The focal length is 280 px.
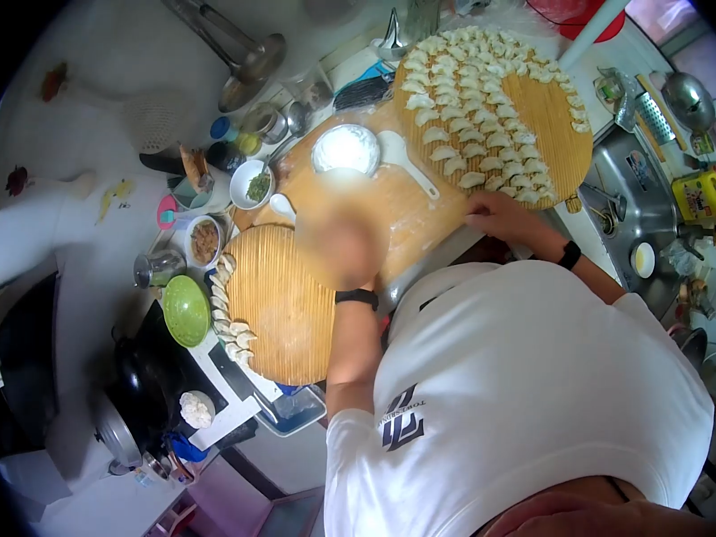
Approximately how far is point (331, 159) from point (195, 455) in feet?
3.94

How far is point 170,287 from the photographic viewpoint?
2.145 feet

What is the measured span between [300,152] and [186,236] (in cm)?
38.1

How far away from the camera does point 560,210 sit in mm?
535

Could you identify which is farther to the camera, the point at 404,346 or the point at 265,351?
the point at 265,351

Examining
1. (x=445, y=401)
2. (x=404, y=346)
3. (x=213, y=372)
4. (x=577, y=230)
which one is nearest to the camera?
(x=445, y=401)

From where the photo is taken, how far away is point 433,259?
0.63 metres

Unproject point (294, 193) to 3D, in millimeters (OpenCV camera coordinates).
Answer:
(-145, -171, 601)

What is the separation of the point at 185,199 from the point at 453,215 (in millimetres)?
616

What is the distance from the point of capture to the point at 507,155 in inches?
18.89

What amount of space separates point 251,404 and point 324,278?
472 millimetres

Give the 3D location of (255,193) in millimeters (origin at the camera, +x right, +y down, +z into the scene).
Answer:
(-246, -181, 608)

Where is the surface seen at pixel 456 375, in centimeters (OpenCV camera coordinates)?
(8.1, 8.7, 20.4)

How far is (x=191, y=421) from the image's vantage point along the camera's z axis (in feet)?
2.09

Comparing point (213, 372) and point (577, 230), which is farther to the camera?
point (213, 372)

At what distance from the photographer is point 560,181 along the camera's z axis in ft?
1.57

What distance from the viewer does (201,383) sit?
0.75 meters

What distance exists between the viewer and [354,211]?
0.53 m

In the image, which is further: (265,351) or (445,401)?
(265,351)

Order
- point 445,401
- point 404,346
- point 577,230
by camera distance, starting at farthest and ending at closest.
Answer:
point 577,230 → point 404,346 → point 445,401

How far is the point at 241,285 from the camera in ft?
2.10

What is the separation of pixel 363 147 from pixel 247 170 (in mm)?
276

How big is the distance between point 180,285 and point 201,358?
244 millimetres
